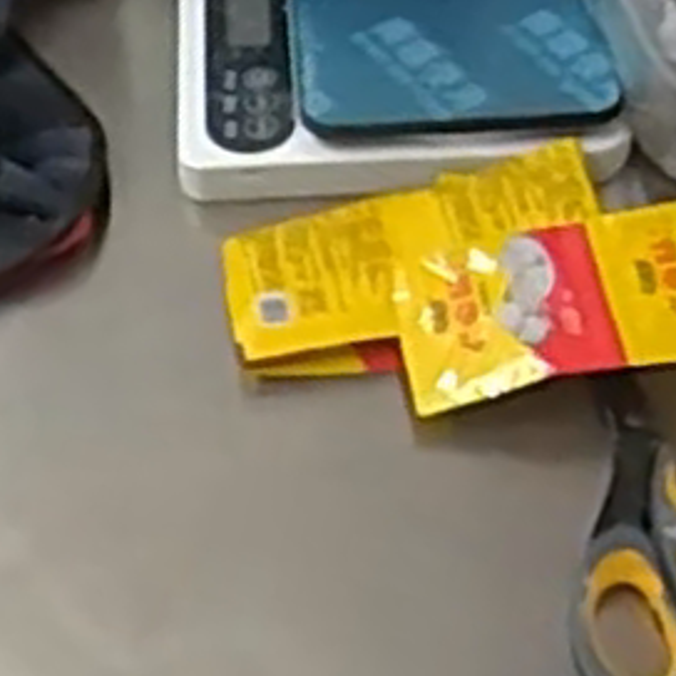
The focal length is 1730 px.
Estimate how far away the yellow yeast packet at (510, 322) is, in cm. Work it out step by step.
Edges: (398, 344), (604, 289)
True size ~ 7.4 cm
Size in pixels = sqrt((604 - 398)**2 + (344 - 289)**2) = 213 px
Distance = focal length * true size / size in pixels = 1730 * 7.4 / 213 = 60.1 cm
